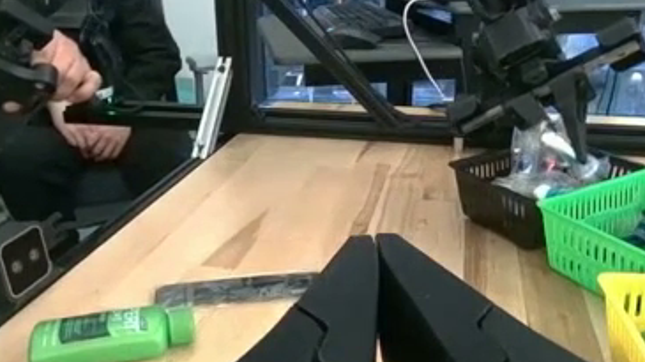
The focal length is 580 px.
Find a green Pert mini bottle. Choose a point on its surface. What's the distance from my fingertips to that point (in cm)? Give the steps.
Where the fingertips would meet: at (383, 255), depth: about 10.9 cm
Green Pert mini bottle: at (129, 334), depth: about 36.2 cm
Forward = object depth - fingertip depth = 36.2 - 10.9 = 25.3 cm
Right of the fingertips: about -13.6 cm
Down from the fingertips: about 9.4 cm
Total distance = sqrt(forward^2 + right^2 + down^2) = sqrt(25.3^2 + (-13.6)^2 + 9.4^2) = 30.2 cm
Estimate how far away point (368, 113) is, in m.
0.83
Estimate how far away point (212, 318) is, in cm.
41.8
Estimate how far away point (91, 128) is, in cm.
95.3
